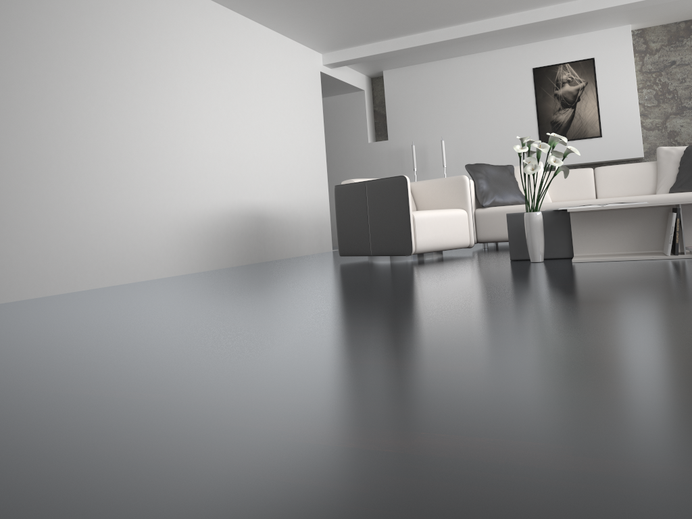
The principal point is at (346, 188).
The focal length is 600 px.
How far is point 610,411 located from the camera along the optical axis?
0.92 m

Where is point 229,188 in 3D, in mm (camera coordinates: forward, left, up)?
(5570, 1091, -7)

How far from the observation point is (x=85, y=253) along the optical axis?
4045mm

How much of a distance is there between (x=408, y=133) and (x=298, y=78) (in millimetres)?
2138

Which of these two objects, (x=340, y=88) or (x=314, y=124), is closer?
(x=314, y=124)

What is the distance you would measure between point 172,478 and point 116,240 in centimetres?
379

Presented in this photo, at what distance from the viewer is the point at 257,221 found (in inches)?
234

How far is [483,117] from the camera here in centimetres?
801

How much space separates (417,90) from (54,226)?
18.5ft

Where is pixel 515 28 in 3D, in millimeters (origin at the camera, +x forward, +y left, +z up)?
(6636, -1888, 1778)

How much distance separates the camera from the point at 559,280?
266 cm

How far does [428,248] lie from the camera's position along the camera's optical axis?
4.56m

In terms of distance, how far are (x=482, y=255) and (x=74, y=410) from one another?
3.83m

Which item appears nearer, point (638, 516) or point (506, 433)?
point (638, 516)

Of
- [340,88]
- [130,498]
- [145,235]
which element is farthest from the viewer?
[340,88]

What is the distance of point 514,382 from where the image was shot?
3.68 feet

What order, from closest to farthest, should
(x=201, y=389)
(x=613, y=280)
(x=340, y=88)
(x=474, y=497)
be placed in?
(x=474, y=497), (x=201, y=389), (x=613, y=280), (x=340, y=88)

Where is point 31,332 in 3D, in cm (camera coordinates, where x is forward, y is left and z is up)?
(223, 118, -54)

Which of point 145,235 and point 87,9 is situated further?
point 145,235

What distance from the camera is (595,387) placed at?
1053 millimetres

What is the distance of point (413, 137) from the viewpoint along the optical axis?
27.6 ft

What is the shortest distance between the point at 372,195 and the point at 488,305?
8.89 ft

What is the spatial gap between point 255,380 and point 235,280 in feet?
9.08
